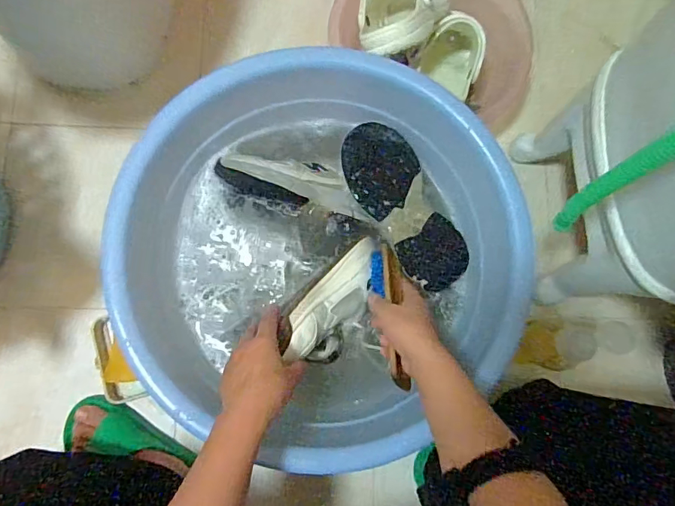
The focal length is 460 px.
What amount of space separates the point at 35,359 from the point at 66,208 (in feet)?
0.86

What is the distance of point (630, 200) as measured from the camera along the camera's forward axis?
0.49 metres

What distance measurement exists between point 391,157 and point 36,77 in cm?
57.4

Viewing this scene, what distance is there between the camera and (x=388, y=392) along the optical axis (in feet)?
2.00

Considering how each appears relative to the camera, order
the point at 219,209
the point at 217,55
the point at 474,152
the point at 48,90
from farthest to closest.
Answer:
the point at 217,55, the point at 48,90, the point at 219,209, the point at 474,152

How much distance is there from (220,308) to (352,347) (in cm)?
19.1

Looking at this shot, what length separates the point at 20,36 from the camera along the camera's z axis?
27.13 inches

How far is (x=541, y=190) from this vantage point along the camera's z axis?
0.79m

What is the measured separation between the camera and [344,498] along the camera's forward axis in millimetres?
693

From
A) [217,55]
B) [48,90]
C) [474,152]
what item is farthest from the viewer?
[217,55]

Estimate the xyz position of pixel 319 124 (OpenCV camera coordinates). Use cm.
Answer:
(-2.6, -18.7, 67.1)

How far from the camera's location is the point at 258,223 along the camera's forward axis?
660 mm

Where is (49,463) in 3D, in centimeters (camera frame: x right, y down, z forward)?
(-32.9, 24.0, 52.5)

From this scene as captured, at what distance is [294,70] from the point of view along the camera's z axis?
0.60 m

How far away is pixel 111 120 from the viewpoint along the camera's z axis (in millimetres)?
806

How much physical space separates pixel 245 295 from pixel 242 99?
0.27 metres

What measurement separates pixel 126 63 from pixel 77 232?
12.10 inches

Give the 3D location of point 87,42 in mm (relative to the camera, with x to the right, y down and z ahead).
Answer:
(-406, -341, 747)

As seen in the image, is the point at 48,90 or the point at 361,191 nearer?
the point at 361,191

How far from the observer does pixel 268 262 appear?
65.0 centimetres

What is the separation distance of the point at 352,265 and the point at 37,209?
0.55 m
